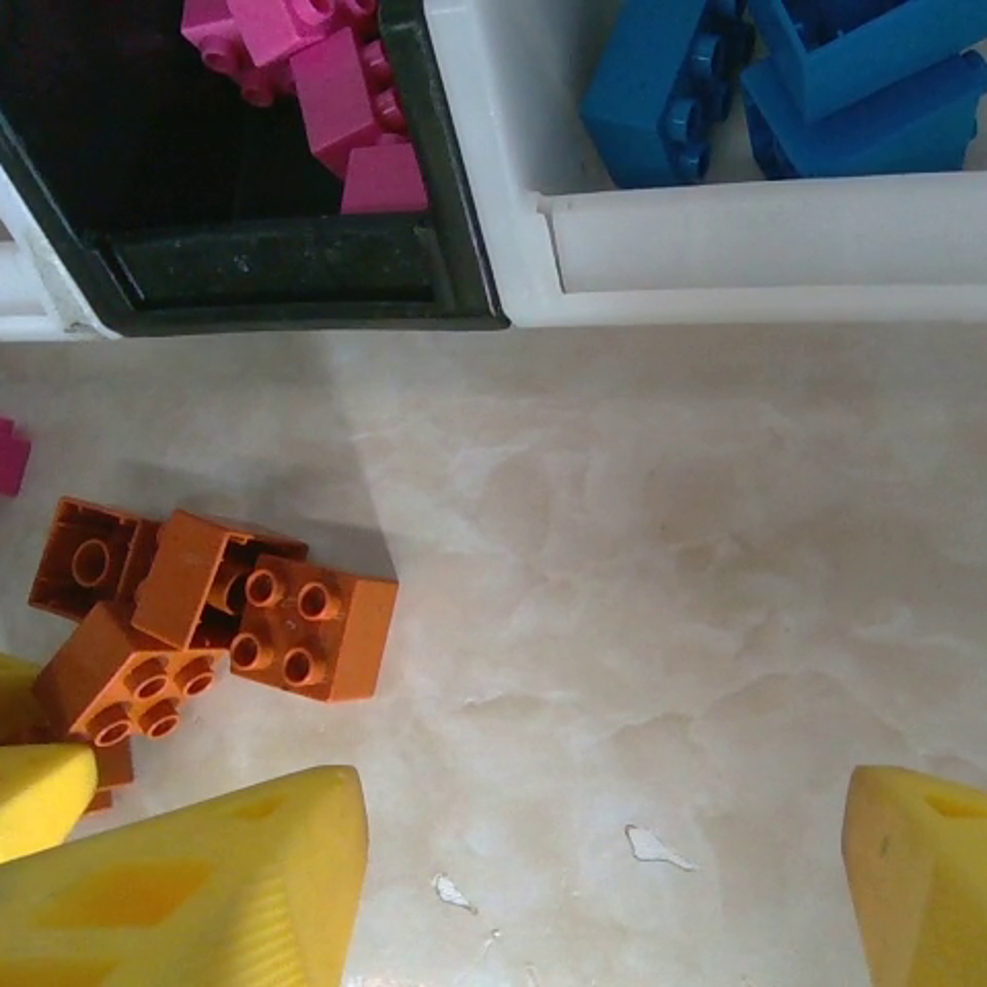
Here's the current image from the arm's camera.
Should I advise someone starting from the orange brick located at [315, 626] to search to the left in the image for the blue lego located at [663, 87]?
Answer:
no
Suppose the orange brick located at [315, 626] slid a tiny bit left within the picture. Would its on-screen distance from the blue lego located at [663, 87] grow?
Answer:
yes
To push the black container located at [181, 200] off the nearer of the photo's left and right edges, which side of it do I poke, left or right?
Answer:
right
